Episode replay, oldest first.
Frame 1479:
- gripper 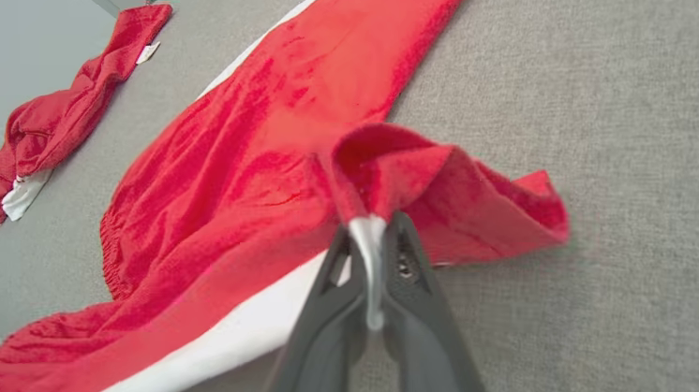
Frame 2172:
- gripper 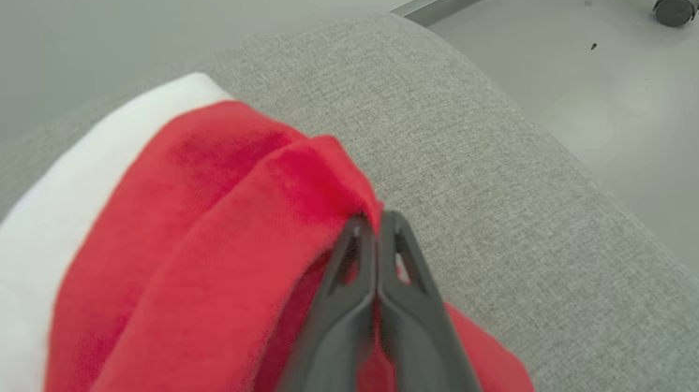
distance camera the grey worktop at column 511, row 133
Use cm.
19.1
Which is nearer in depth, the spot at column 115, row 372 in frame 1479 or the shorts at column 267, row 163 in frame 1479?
spot at column 115, row 372 in frame 1479
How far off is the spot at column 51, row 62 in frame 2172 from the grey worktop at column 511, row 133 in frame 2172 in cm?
49.0
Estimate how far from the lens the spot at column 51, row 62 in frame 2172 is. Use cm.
48.2
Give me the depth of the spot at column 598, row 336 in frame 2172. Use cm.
15.1
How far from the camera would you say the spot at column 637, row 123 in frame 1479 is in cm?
17.6
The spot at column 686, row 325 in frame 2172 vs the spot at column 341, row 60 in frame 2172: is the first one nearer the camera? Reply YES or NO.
YES.
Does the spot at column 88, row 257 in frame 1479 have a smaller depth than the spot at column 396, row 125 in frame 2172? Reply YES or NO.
NO.
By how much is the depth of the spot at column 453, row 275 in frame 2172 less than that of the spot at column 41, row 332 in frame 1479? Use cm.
10.4
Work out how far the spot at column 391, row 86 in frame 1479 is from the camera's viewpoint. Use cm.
25.2
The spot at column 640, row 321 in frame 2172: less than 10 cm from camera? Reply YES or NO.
NO.
